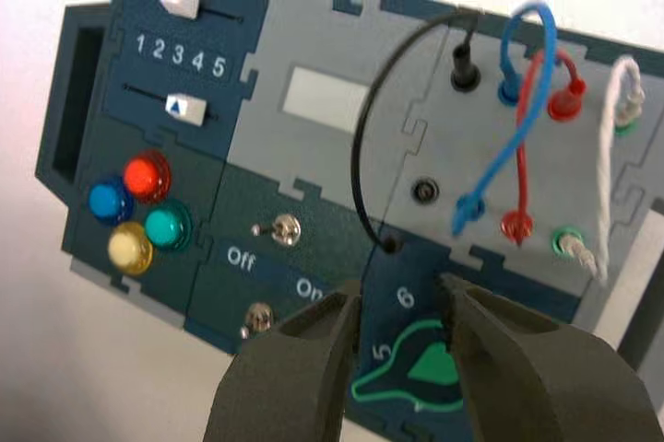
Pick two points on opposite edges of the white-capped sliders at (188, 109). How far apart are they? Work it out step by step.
Physical span ≈ 2.1 cm
Edges: (165, 102), (203, 114)
Span in pixels = sqrt((203 - 165)^2 + (114 - 102)^2) = 40 px
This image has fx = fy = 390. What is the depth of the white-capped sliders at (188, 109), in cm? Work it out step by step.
Depth = focal length * physical span / span in pixels = 390 * 2.1 / 40 = 20.5 cm
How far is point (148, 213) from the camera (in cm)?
23.9
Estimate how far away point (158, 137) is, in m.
0.23
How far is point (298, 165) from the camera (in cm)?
21.0
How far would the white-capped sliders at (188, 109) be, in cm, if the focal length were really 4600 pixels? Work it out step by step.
Depth = focal length * physical span / span in pixels = 4600 * 2.1 / 40 = 241.5 cm
